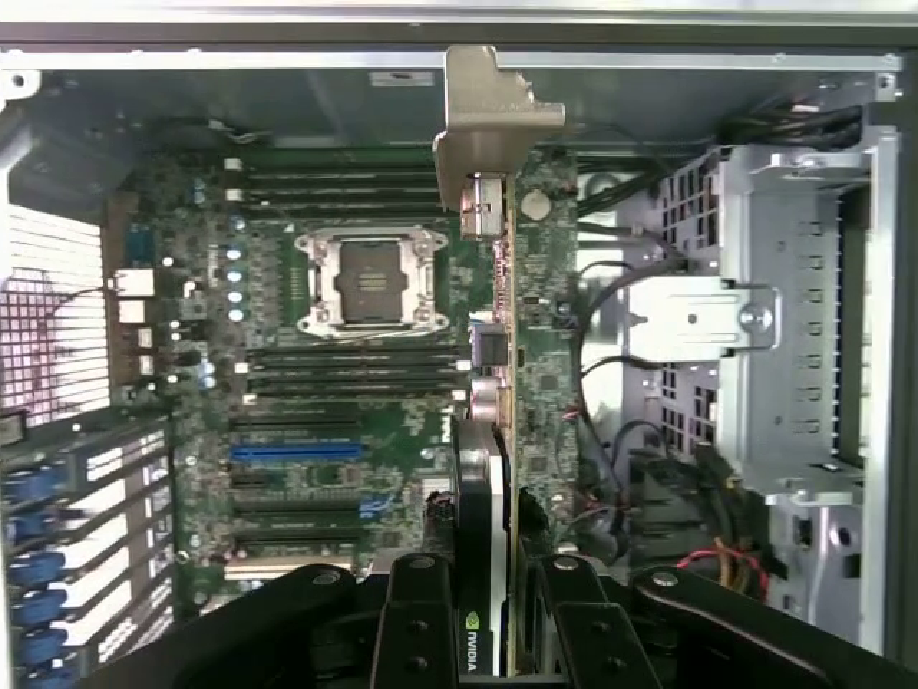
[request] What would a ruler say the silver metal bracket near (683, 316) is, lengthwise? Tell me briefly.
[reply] Looks like 86mm.
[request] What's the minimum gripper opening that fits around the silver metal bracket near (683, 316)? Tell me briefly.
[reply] Close to 48mm.
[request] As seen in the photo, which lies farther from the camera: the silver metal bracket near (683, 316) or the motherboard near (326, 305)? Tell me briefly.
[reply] I think the motherboard.
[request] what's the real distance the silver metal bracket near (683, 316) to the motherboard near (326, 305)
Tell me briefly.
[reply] Around 228mm, point to point.
